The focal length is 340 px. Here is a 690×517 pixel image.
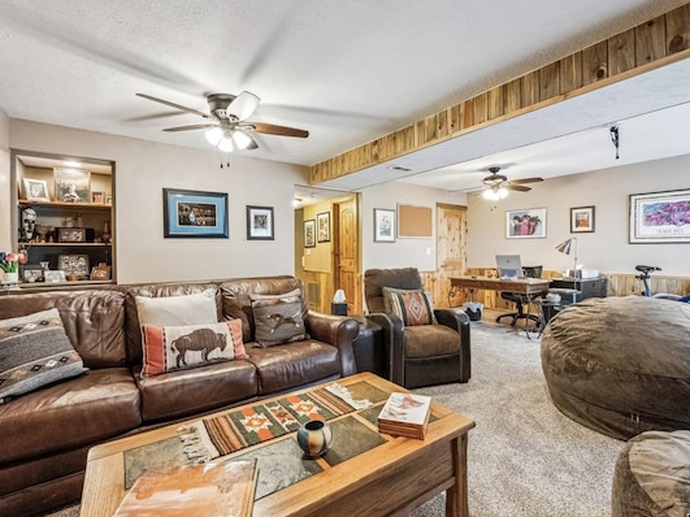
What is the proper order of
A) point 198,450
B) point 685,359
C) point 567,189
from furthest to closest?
point 567,189 → point 685,359 → point 198,450

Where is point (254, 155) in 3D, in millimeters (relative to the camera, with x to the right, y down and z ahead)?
(-1160, -1328, 4348)

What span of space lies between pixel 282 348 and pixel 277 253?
2.27 m

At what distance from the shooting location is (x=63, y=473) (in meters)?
1.68

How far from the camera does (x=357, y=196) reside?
5585mm

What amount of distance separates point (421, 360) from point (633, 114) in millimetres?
2509

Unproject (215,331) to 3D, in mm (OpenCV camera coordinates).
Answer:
(-879, 497, 2331)

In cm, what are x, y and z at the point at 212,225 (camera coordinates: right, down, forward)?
(-161, -41, 417)

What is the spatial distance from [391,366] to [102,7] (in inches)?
116

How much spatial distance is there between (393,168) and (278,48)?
7.11 feet

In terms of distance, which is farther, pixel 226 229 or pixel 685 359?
pixel 226 229

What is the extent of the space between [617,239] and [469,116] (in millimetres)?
4207

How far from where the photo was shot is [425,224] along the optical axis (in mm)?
6392

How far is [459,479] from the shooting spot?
56.4 inches

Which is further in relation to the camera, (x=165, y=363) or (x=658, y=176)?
(x=658, y=176)

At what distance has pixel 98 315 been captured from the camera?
2393 mm

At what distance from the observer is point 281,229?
4.64 metres

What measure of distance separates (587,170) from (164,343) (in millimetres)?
6379

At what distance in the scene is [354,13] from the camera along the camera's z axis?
5.75 feet

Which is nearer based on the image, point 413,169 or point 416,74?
point 416,74

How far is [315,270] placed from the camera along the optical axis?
6.81m

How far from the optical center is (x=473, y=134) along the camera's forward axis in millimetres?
2809

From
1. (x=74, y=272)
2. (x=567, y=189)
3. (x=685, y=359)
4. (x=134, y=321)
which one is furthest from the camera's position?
(x=567, y=189)
